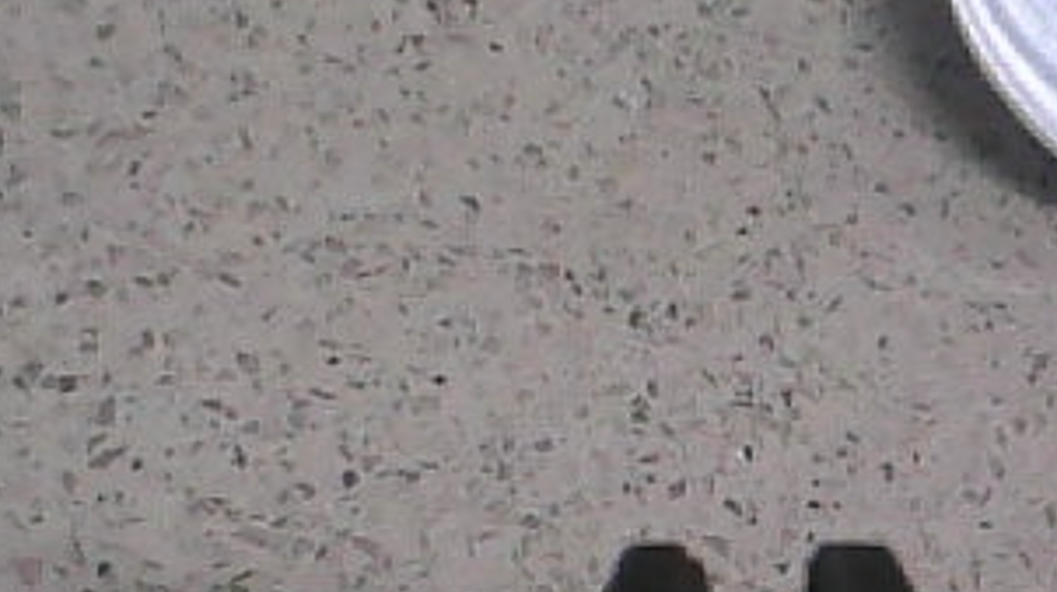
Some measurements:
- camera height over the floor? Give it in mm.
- 213 mm
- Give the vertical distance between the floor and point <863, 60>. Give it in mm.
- 0 mm
